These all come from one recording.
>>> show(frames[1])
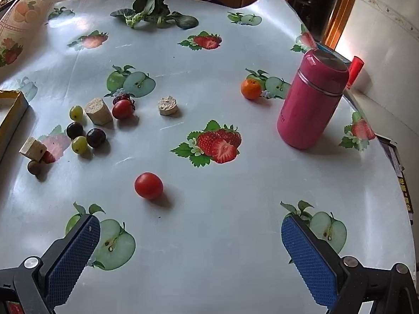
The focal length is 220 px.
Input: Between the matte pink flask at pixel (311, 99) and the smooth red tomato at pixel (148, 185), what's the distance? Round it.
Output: 9 inches
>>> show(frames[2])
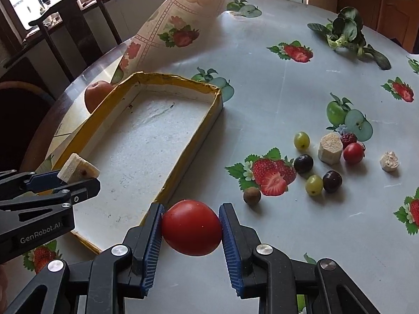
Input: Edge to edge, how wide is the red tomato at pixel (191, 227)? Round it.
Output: 1 inch
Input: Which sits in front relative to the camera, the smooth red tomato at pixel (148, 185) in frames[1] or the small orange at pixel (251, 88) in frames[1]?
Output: the smooth red tomato
